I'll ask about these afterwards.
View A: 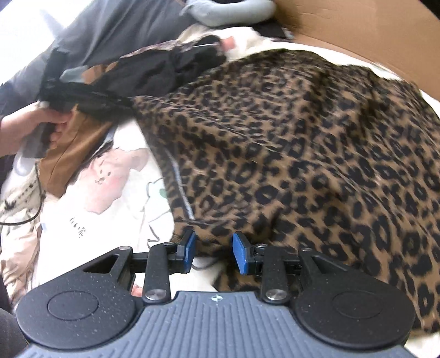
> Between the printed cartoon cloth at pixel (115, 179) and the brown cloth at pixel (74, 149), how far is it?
219 millimetres
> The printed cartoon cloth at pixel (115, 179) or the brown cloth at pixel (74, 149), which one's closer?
the printed cartoon cloth
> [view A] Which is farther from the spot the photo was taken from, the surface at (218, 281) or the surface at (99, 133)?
the surface at (99, 133)
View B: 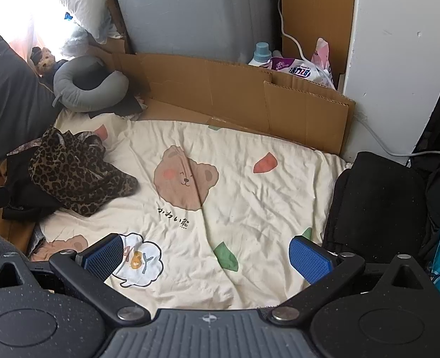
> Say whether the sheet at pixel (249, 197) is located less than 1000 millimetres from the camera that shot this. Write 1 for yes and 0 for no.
1
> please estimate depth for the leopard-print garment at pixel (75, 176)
676 millimetres
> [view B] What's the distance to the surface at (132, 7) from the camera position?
703 millimetres
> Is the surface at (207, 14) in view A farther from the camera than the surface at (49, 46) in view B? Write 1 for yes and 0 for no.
0
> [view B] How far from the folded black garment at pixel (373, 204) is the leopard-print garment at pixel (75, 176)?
799 millimetres
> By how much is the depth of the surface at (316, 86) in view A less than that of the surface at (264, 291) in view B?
268 millimetres
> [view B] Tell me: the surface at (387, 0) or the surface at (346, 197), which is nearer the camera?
the surface at (387, 0)
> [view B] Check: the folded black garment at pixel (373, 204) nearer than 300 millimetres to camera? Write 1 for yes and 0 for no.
0
